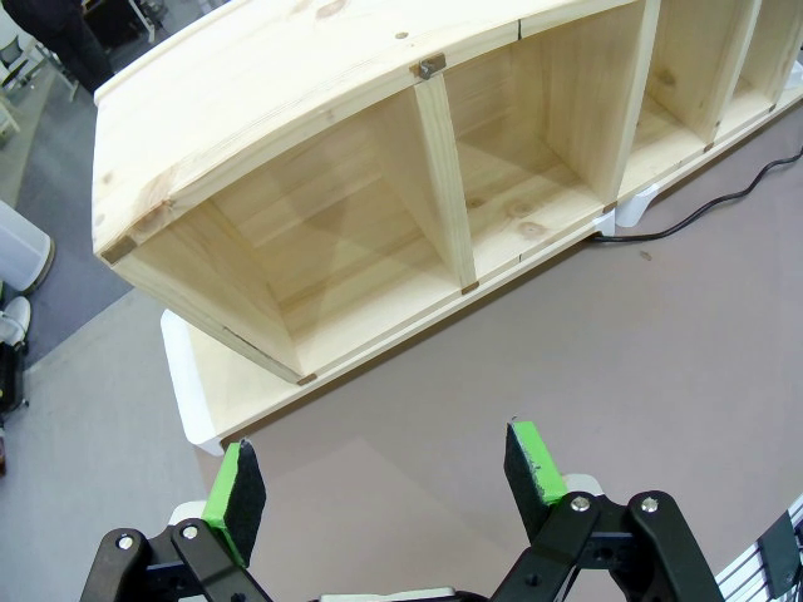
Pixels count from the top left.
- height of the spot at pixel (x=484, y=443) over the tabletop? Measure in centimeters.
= 0.0
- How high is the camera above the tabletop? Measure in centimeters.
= 48.1
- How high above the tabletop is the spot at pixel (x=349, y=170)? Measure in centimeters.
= 10.7
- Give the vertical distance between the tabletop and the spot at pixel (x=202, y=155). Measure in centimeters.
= 33.7
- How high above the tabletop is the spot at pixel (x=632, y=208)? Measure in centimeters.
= 3.1
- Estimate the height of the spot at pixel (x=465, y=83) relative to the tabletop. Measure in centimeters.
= 13.9
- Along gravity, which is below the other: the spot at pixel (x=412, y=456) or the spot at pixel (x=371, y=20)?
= spot at pixel (x=412, y=456)
